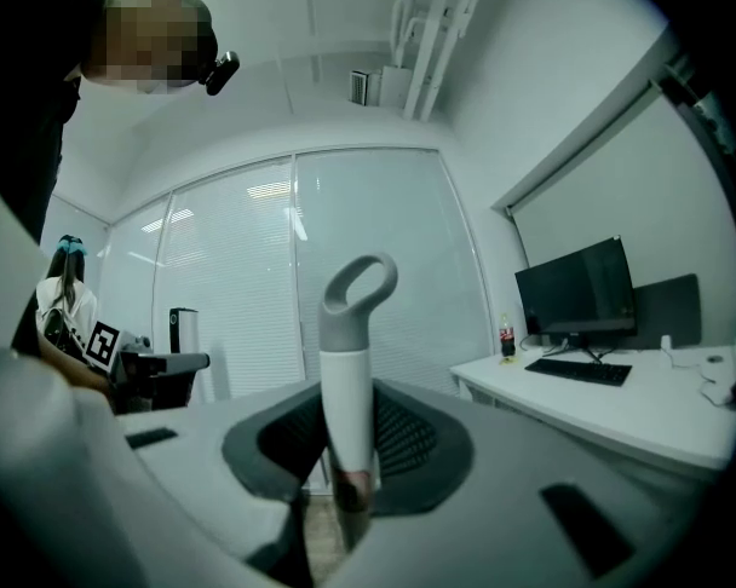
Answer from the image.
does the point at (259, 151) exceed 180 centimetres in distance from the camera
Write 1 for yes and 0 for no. 0
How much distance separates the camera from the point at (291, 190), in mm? 1066 millimetres
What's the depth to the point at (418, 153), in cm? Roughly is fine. 123 centimetres
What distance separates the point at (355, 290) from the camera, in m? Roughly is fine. 1.02 metres
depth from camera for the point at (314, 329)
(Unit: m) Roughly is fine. 0.96 metres
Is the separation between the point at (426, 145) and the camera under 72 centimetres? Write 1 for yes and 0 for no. 0
